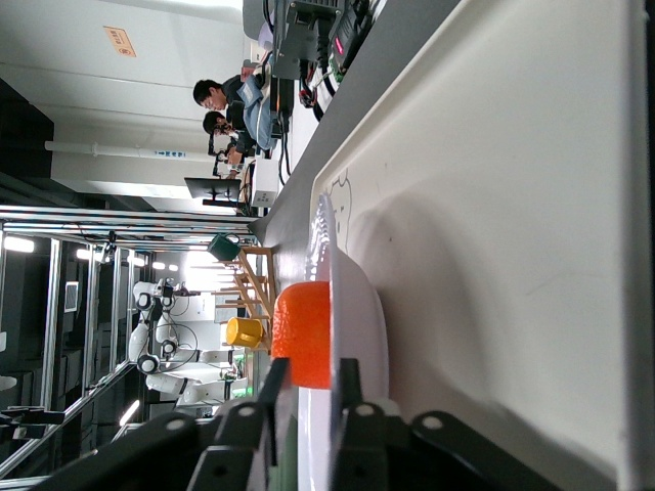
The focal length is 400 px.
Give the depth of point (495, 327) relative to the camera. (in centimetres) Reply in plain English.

The estimated depth of point (495, 327) from the camera is 13.8 cm.

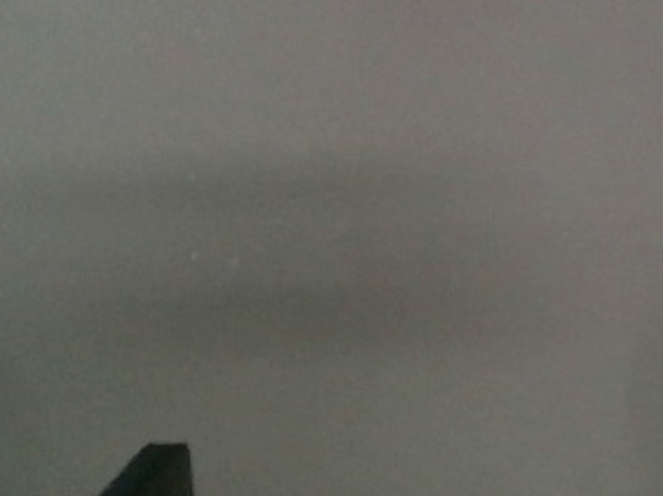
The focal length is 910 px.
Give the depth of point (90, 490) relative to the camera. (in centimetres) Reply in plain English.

The estimated depth of point (90, 490) from the camera is 68.8 cm.

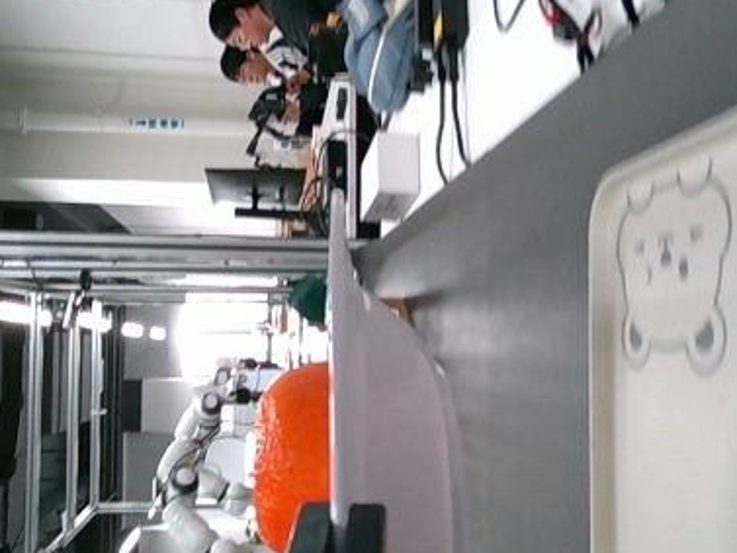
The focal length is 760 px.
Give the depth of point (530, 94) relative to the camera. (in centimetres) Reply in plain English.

The estimated depth of point (530, 94) from the camera is 65.4 cm.

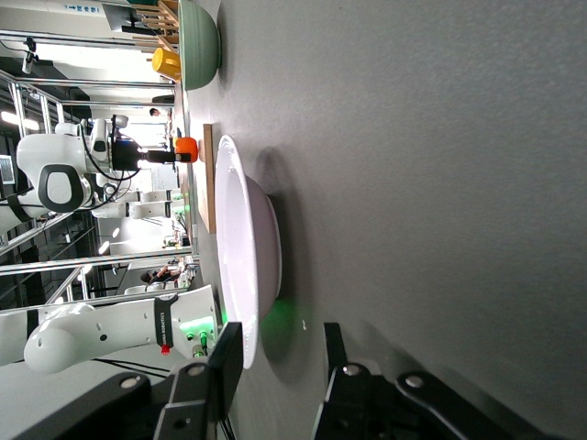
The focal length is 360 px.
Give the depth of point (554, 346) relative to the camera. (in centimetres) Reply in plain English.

The estimated depth of point (554, 346) from the camera is 8.6 cm.

